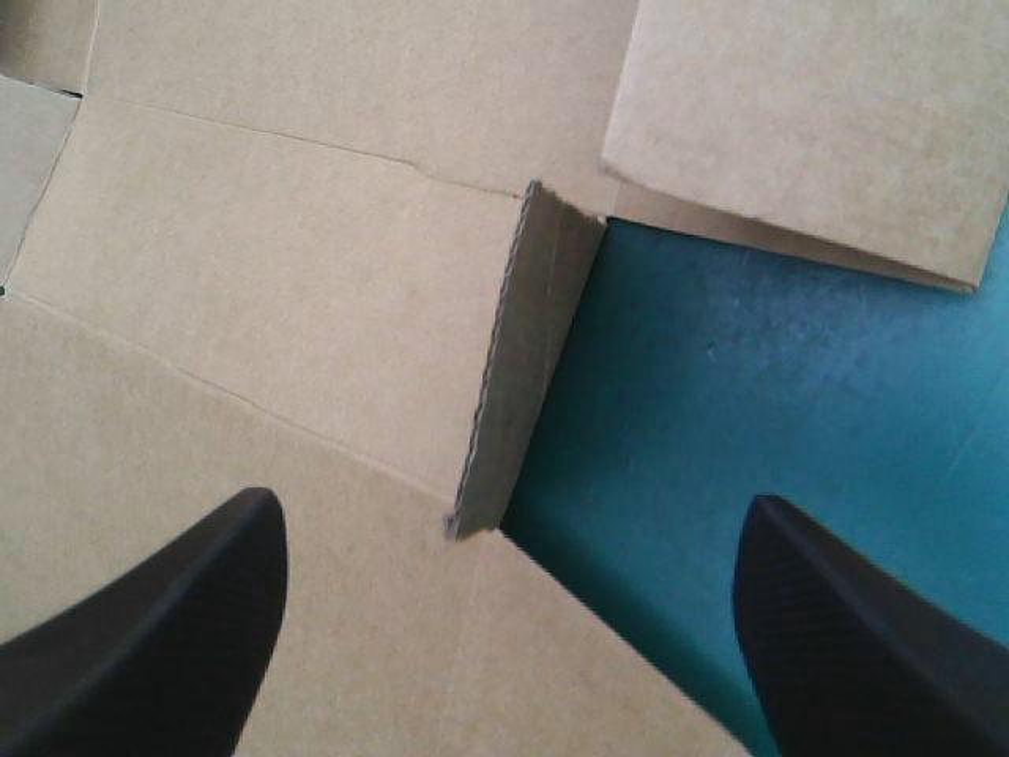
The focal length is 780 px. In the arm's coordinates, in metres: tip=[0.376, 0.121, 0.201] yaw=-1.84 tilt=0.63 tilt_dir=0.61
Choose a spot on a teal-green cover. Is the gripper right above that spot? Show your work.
Teal-green cover: at (757, 396)
Going straight down, the gripper lands at: (705, 465)
Gap right in the picture ~ 0.014 m
Gap up in the picture ~ 0.020 m
Picture right, in the arm's axes = (cos(yaw), sin(yaw)) = (cos(-1.84), sin(-1.84)) = (-0.266, -0.964)
Picture up, in the arm's axes = (-sin(yaw), cos(yaw)) = (0.964, -0.266)
Move = gap right * picture right + gap up * picture up = 0.014 * (-0.266, -0.964) + 0.020 * (0.964, -0.266) = (0.016, -0.019) m
Target = tip + move = (0.376, 0.121) + (0.016, -0.019) = (0.392, 0.102) m
Length of the move = sqrt(0.016**2 + (-0.019)**2) = 0.025 m
Lined up (within 0.02 m)? 0.025 >= 0.02, so no
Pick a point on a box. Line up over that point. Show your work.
Box: at (284, 268)
Going straight down, the gripper lands at: (705, 465)
Gap right in the picture ~ -0.166 m
Gap up in the picture ~ 0.063 m
Picture right, in the arm's axes = (cos(yaw), sin(yaw)) = (cos(-1.84), sin(-1.84)) = (-0.266, -0.964)
Picture up, in the arm's axes = (-sin(yaw), cos(yaw)) = (0.964, -0.266)
Move = gap right * picture right + gap up * picture up = -0.166 * (-0.266, -0.964) + 0.063 * (0.964, -0.266) = (0.105, 0.143) m
Target = tip + move = (0.376, 0.121) + (0.105, 0.143) = (0.481, 0.264) m
Length of the move = sqrt(0.105**2 + 0.143**2) = 0.177 m
Lined up before moving (within 0.02 m)? 0.177 >= 0.02, so no
